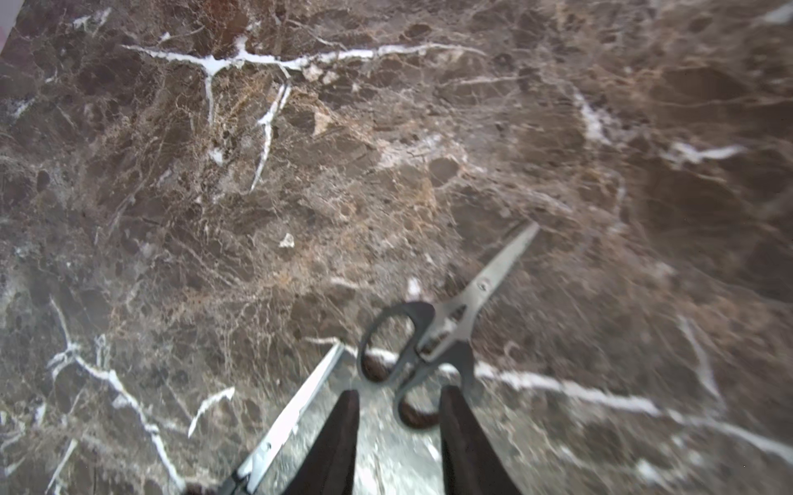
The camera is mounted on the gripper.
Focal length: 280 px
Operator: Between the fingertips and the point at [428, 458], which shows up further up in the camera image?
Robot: the fingertips
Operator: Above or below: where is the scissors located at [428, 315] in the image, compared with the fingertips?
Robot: above
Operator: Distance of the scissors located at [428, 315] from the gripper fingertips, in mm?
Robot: 58 millimeters
